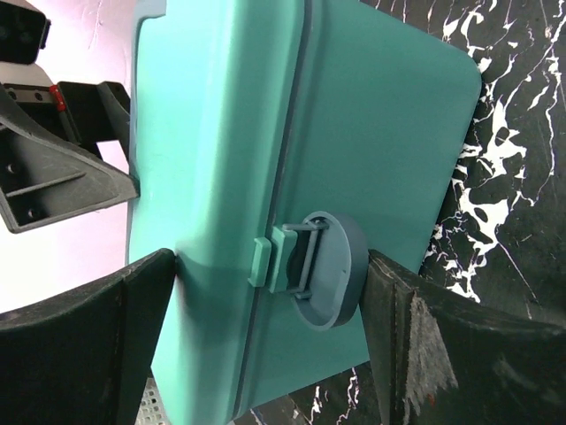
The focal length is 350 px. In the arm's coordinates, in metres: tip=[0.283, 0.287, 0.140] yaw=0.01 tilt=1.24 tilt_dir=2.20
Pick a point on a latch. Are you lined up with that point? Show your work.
Latch: pixel (296, 257)
Going straight down, the gripper lands at: (264, 255)
Error right in the picture ≈ 0.015 m
Error up in the picture ≈ 0.001 m
Picture right, in the arm's axes = (cos(yaw), sin(yaw)) = (cos(0.01), sin(0.01)) = (1.000, 0.010)
Picture up, in the arm's axes = (-sin(yaw), cos(yaw)) = (-0.010, 1.000)
Move = error right * picture right + error up * picture up = 0.015 * (1.000, 0.010) + 0.001 * (-0.010, 1.000) = (0.015, 0.001) m
New position = tip + move = (0.283, 0.287) + (0.015, 0.001) = (0.298, 0.288) m
Distance to move = sqrt(0.015^2 + 0.001^2) = 0.015 m
Lined up (within 0.02 m)? 0.015 < 0.02, so yes
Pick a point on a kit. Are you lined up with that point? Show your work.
Kit: pixel (380, 116)
Going straight down, the gripper lands at: (264, 255)
Error right in the picture ≈ 0.026 m
Error up in the picture ≈ 0.060 m
Picture right, in the arm's axes = (cos(yaw), sin(yaw)) = (cos(0.01), sin(0.01)) = (1.000, 0.010)
Picture up, in the arm's axes = (-sin(yaw), cos(yaw)) = (-0.010, 1.000)
Move = error right * picture right + error up * picture up = 0.026 * (1.000, 0.010) + 0.060 * (-0.010, 1.000) = (0.025, 0.060) m
New position = tip + move = (0.283, 0.287) + (0.025, 0.060) = (0.308, 0.347) m
Distance to move = sqrt(0.025^2 + 0.060^2) = 0.065 m
Lined up (within 0.02 m)? 0.065 >= 0.02, so no
